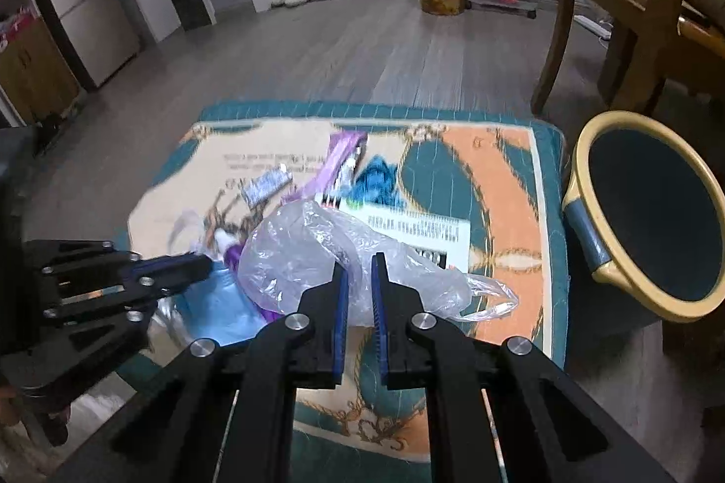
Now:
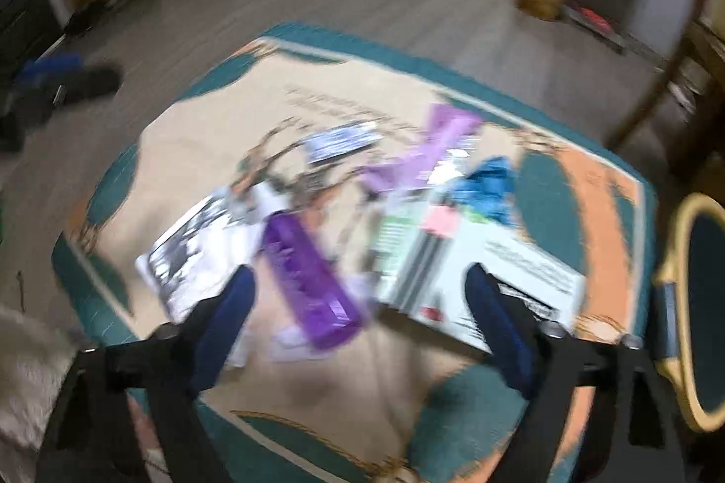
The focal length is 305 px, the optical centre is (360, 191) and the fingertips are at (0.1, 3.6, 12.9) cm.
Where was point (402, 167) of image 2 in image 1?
[303, 190]
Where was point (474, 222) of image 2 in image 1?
[353, 209]
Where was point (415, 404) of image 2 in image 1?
[355, 352]
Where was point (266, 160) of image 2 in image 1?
[220, 214]
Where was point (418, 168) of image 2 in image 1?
[314, 188]
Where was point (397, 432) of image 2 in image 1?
[353, 380]
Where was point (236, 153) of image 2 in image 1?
[198, 216]
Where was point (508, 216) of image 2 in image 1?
[396, 197]
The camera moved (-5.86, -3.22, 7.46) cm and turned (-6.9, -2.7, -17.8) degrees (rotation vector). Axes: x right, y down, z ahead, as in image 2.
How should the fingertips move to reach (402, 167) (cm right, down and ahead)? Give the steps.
In image 1: (303, 190)
Lens distortion: small
Corrected for the turn = (303, 190) rotated by (6.9, 2.7, 17.8) degrees = (326, 139)
Disparity in x = 326 − 402 = -76 px
Pixels from centre = 326 − 360 = -34 px
Depth = (focal length × move right − pixels from centre × move ahead) / disparity = (305 × (-5.86) − (-34) × 7.46) / (-76) = (-1787.3 − (-253.64)) / (-76) = -1533.66 / (-76) = 20.2 cm
Right of the camera = (x − centre x) × depth / focal length = (402 − 360) × 20.2 / 305 = 2.8 cm
Down from the camera = (y − centre y) × depth / focal length = (167 − 191) × 20.2 / 305 = -1.6 cm
From the fingertips = (right, down, depth) − fingertips = (2.8, -1.6, 20.2) − (0.1, 3.6, 12.9) = (2.7, -5.2, 7.3) cm
Between the fingers? no
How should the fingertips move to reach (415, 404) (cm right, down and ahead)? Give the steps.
In image 1: (355, 352)
Lens distortion: too large to triangulate
Depth ≈ 14.4 cm
Right of the camera ≈ 3.2 cm
Down from the camera ≈ 12.5 cm
From the fingertips = (right, down, depth) − fingertips = (3.2, 12.5, 14.4) − (0.1, 3.6, 12.9) = (3.1, 8.9, 1.5) cm
Between the fingers? no
